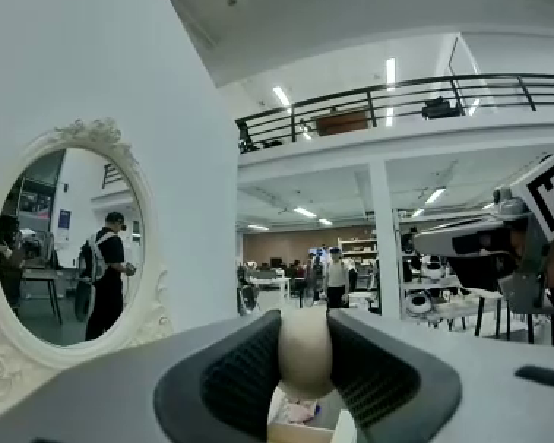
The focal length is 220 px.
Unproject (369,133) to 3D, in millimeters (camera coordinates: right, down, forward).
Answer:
(1237, -1186, 2674)

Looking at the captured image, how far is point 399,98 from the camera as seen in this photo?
3.14 meters

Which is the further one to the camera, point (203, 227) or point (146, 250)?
point (203, 227)

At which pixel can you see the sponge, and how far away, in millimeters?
[303,351], 94 millimeters

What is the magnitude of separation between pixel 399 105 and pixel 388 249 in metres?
2.25

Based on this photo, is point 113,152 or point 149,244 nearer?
point 113,152

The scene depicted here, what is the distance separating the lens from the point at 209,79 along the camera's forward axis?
108.8 cm

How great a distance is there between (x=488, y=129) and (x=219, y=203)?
11.394ft

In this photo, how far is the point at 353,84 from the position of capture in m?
4.98

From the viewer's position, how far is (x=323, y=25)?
309.8 cm

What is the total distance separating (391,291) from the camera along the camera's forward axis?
246.3 cm

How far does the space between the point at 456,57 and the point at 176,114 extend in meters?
5.22

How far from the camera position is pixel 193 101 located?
0.97m

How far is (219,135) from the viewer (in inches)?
46.98

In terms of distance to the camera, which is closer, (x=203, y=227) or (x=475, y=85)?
(x=203, y=227)

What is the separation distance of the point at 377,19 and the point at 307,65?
2170 millimetres

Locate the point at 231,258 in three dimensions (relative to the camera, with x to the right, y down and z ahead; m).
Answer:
(-0.257, 0.208, 1.244)

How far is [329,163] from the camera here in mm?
2956
